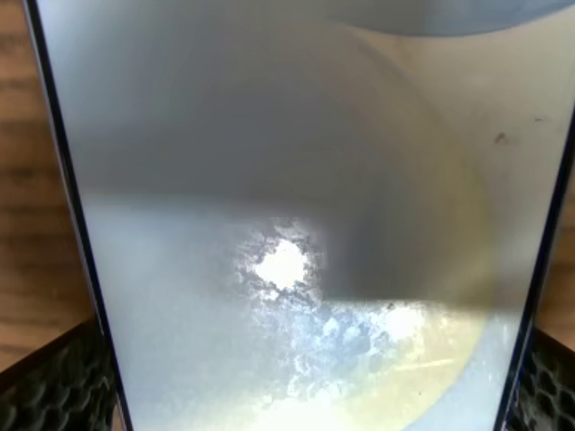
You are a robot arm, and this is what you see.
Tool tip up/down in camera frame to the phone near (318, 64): up
